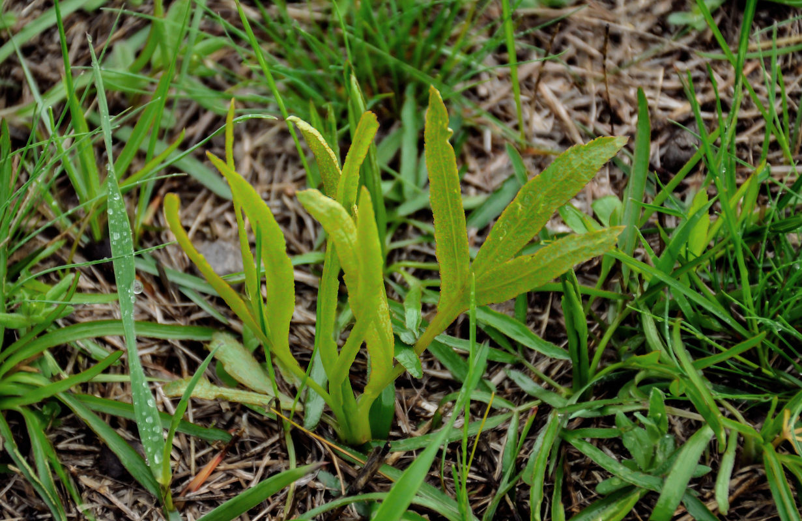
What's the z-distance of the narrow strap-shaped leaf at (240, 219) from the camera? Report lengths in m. 0.204 m
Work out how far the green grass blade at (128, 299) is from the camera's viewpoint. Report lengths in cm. 20.9 cm
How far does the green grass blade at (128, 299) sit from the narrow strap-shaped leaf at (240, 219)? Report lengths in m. 0.033 m
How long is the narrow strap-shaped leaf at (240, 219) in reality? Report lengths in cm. 5.0 cm
